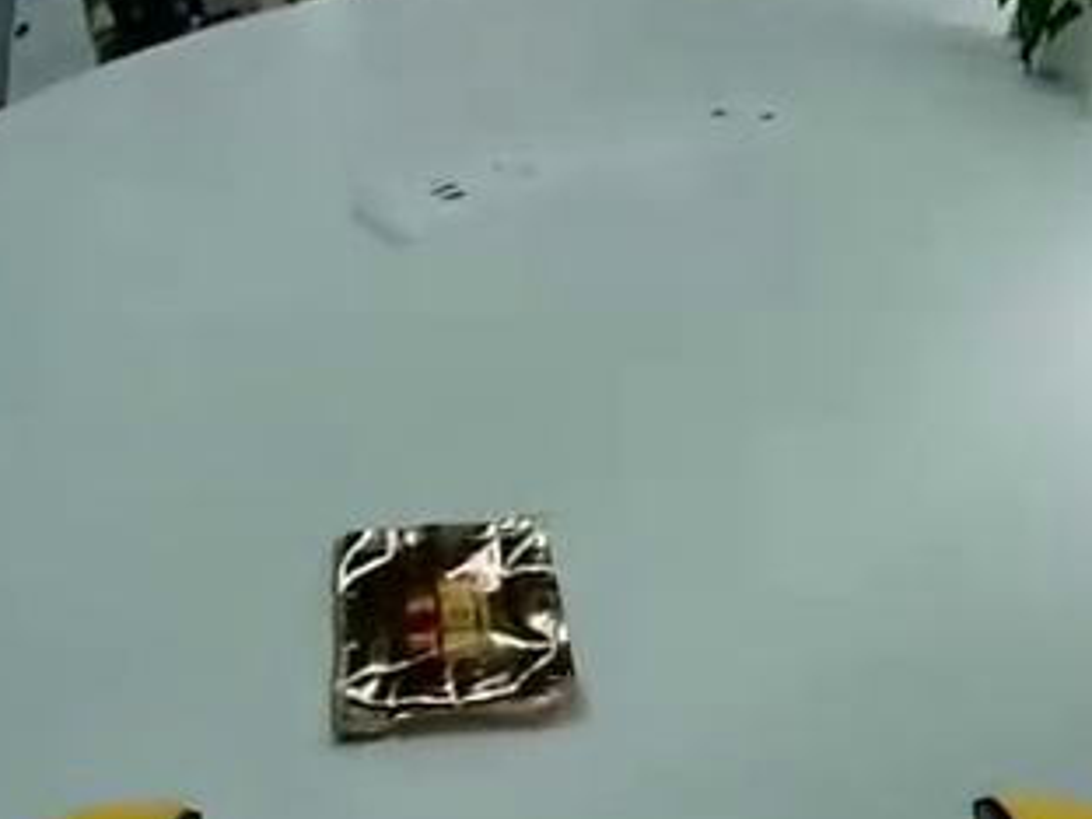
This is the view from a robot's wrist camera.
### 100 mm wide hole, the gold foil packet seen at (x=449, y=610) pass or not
Yes

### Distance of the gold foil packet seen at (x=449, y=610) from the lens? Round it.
20 cm

